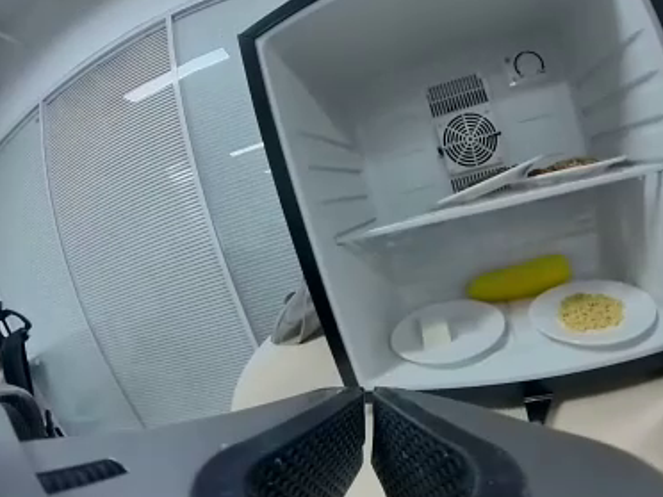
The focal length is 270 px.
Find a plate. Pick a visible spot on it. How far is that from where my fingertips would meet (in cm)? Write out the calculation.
Where the fingertips would meet: pixel (351, 384), depth ≈ 10.7 cm
Plate: pixel (478, 323), depth ≈ 34.0 cm
Forward = object depth - fingertip depth = 34.0 - 10.7 = 23.3 cm
Right of the fingertips ≈ 15.5 cm
Down from the fingertips ≈ 3.4 cm
Total distance = √(forward² + right² + down²) = √(23.3² + 15.5² + 3.4²) = 28.2 cm
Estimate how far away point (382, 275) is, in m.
0.41
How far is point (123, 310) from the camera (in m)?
1.25
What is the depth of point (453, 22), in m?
0.26
